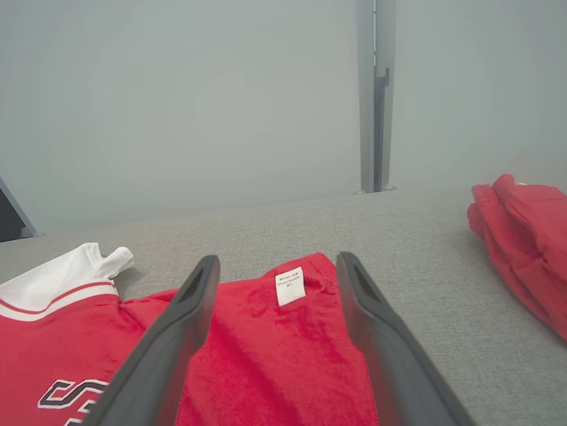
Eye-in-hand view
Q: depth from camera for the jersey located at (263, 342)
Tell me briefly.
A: Maybe 200 millimetres.
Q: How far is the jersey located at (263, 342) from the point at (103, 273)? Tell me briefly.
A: Roughly 187 millimetres.
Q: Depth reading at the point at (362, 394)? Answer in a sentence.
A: The camera is 169 millimetres from the point at (362, 394).
